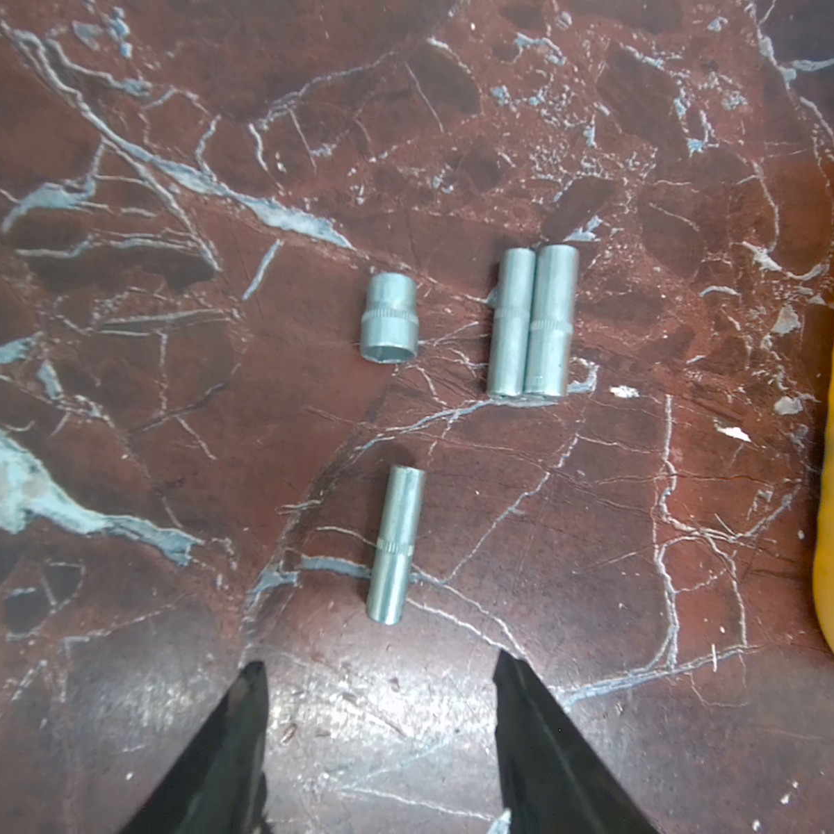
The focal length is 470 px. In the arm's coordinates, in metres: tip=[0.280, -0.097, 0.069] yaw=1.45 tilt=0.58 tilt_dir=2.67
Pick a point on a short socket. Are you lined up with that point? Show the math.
Short socket: at (393, 293)
Spot straight below the gripper: (345, 595)
Error right in the image ≈ 0.012 m
Error up in the image ≈ 0.088 m
Image right, in the arm's axes = (cos(yaw), sin(yaw)) = (cos(1.45), sin(1.45)) = (0.121, 0.993)
Image up, in the arm's axes = (-sin(yaw), cos(yaw)) = (-0.993, 0.121)
Move = error right × image right + error up × image up = 0.012 × (0.121, 0.993) + 0.088 × (-0.993, 0.121) = (-0.086, 0.023) m
Target = tip + move = (0.280, -0.097) + (-0.086, 0.023) = (0.194, -0.074) m
Length of the move = √((-0.086)² + 0.023²) = 0.089 m
Lined up (within 0.02 m)? 0.089 ≥ 0.02, so no
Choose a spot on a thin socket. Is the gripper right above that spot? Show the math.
Thin socket: at (402, 511)
Spot straight below the gripper: (345, 595)
Error right in the image ≈ 0.017 m
Error up in the image ≈ 0.026 m
Image right, in the arm's axes = (cos(yaw), sin(yaw)) = (cos(1.45), sin(1.45)) = (0.121, 0.993)
Image up, in the arm's axes = (-sin(yaw), cos(yaw)) = (-0.993, 0.121)
Move = error right × image right + error up × image up = 0.017 × (0.121, 0.993) + 0.026 × (-0.993, 0.121) = (-0.024, 0.020) m
Target = tip + move = (0.280, -0.097) + (-0.024, 0.020) = (0.256, -0.077) m
Length of the move = √((-0.024)² + 0.020²) = 0.031 m
Lined up (within 0.02 m)? 0.031 ≥ 0.02, so no
